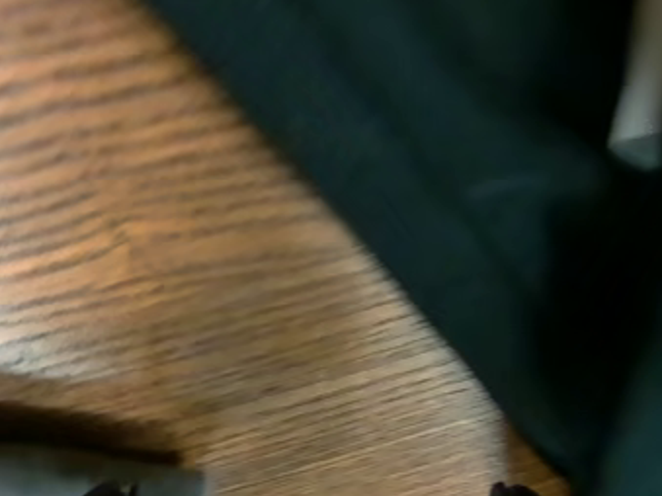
Query: what is the distance from camera to the point at <348, 469> minus the distance to the point at <120, 106>
Report lengths in mm. A rough figure will do. Digits only.
Result: 39
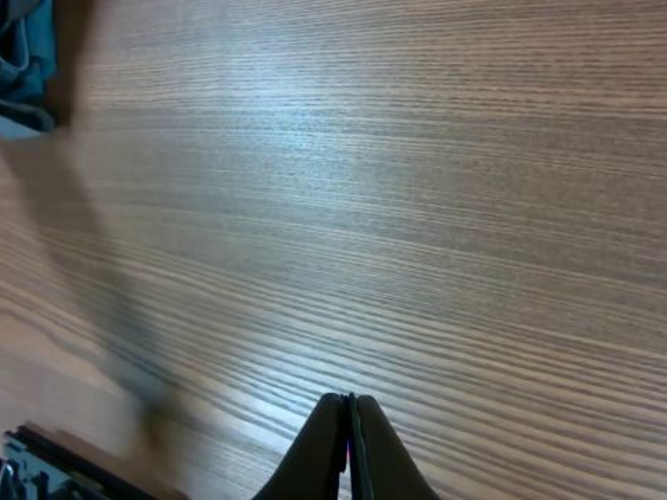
Query: what is the distance from camera to the point at <273, 450> minus the distance to the point at <566, 92>
Report lengths in mm. A rough figure will do. Digits only.
Result: 113
